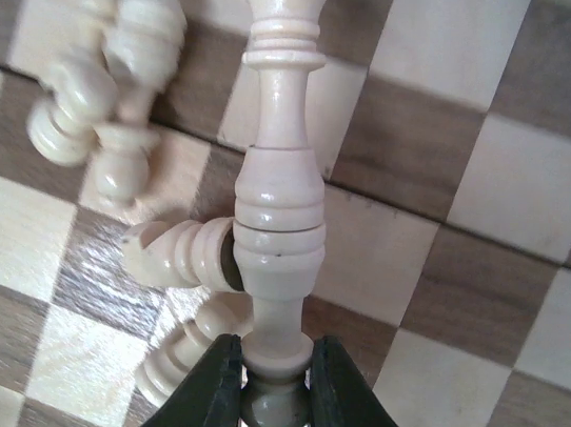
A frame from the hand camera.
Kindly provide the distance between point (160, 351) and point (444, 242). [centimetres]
7.6 cm.
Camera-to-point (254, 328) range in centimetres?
8.3 cm.
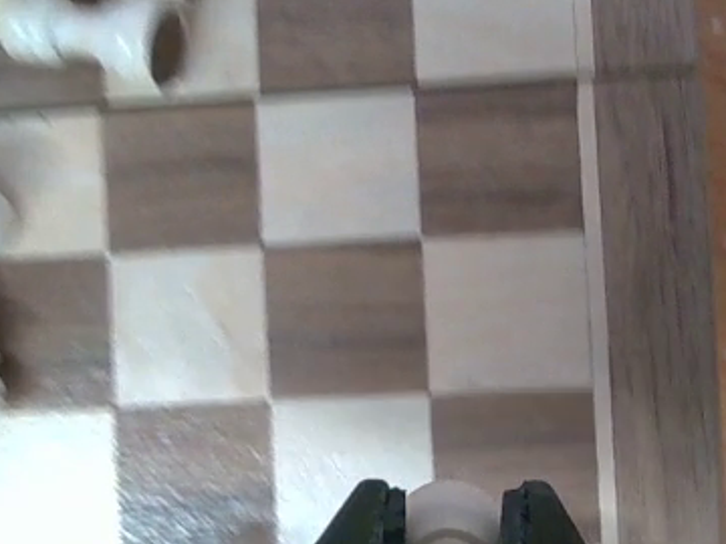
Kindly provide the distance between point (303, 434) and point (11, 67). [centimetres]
9.3 cm.
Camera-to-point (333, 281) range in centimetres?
15.3 cm.
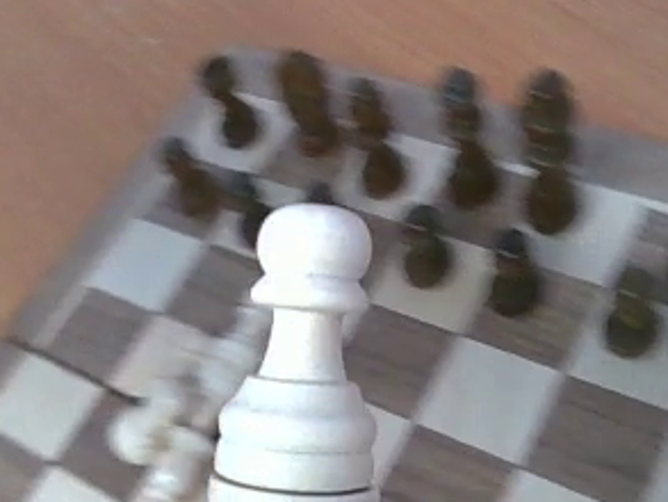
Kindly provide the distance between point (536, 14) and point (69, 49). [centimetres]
21.0 cm.
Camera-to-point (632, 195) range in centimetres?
27.2 cm.
